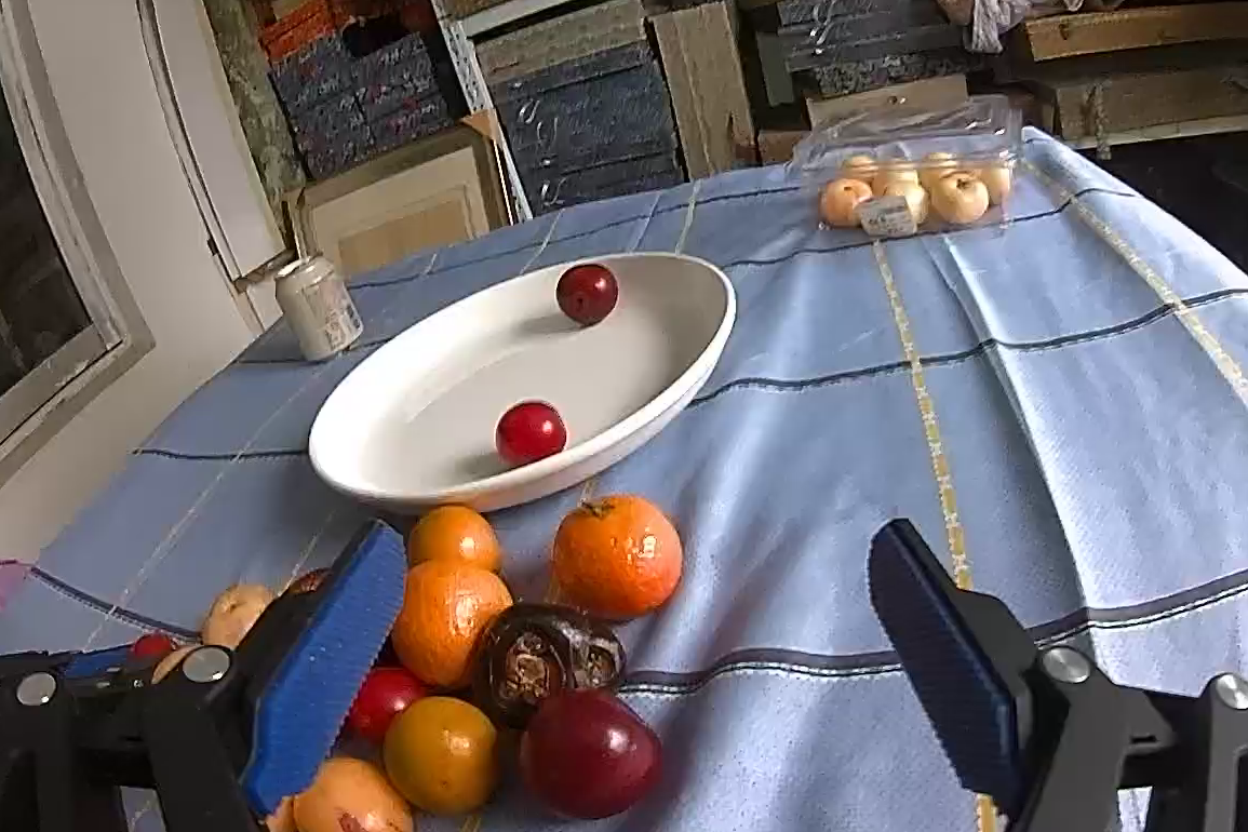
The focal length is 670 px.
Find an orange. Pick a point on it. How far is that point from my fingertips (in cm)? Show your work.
Where the fingertips would meet: at (640, 537), depth: about 12.9 cm
Orange: at (618, 547), depth: about 21.5 cm
Forward = object depth - fingertip depth = 21.5 - 12.9 = 8.6 cm
Right of the fingertips: about -0.7 cm
Down from the fingertips: about 2.8 cm
Straight-line distance = sqrt(forward^2 + right^2 + down^2) = sqrt(8.6^2 + (-0.7)^2 + 2.8^2) = 9.1 cm
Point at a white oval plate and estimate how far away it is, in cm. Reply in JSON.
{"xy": [402, 434], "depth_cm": 38.5}
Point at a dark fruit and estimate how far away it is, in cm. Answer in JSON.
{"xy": [588, 756], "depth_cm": 14.9}
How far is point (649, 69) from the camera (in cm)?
133.3
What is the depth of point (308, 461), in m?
0.402
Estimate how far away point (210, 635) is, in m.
0.231
